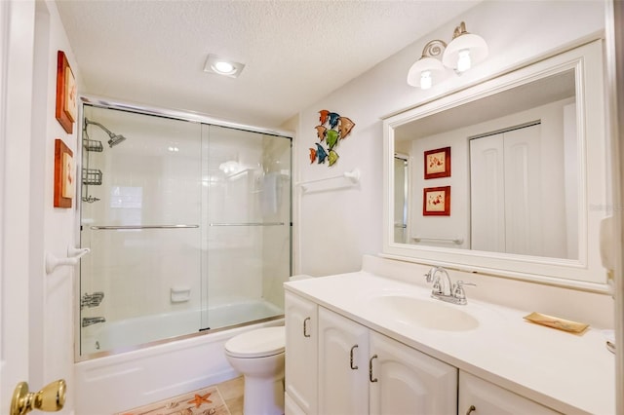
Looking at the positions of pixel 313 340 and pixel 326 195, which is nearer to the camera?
pixel 313 340

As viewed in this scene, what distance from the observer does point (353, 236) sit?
1983 mm

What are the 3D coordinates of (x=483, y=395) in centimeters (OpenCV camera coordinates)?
(43, 47, 70)

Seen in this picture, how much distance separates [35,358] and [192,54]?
5.56 feet

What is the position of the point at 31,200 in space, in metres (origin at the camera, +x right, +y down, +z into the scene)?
(-1.11, -0.03, 1.11)

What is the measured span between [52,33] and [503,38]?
77.2 inches

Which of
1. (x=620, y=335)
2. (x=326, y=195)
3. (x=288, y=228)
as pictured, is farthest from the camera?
(x=288, y=228)

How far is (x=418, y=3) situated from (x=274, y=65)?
0.92 metres

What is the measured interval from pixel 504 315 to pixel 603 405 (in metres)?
0.51

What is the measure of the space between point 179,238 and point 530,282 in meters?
2.66

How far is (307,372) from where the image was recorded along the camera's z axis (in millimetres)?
1334

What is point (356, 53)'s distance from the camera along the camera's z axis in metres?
1.70

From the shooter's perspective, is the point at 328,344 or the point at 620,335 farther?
the point at 328,344

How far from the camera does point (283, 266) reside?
2.79m

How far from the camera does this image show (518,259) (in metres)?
1.14

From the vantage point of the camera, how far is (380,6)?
52.4 inches

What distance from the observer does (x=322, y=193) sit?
7.61 feet

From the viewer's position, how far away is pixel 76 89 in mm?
1646

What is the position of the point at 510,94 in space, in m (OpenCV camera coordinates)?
(0.84, -0.48, 1.19)

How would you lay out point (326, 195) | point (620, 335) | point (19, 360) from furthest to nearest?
point (326, 195), point (19, 360), point (620, 335)

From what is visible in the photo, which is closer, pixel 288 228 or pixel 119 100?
pixel 119 100

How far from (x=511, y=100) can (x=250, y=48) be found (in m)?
1.38

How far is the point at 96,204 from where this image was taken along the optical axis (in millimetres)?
2244
